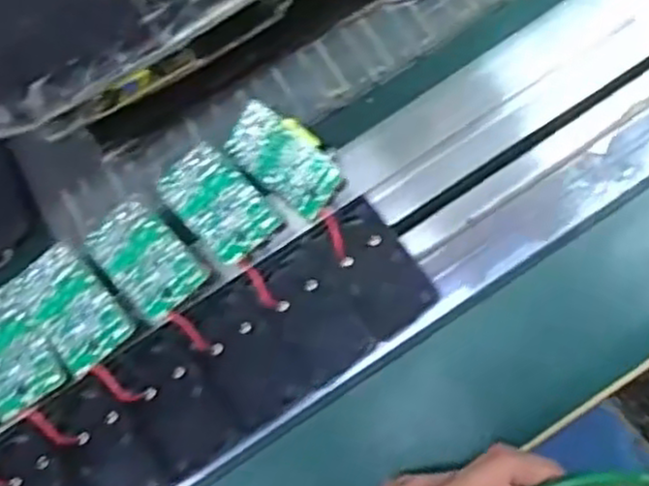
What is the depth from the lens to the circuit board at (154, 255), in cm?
38.3
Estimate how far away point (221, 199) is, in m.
0.385
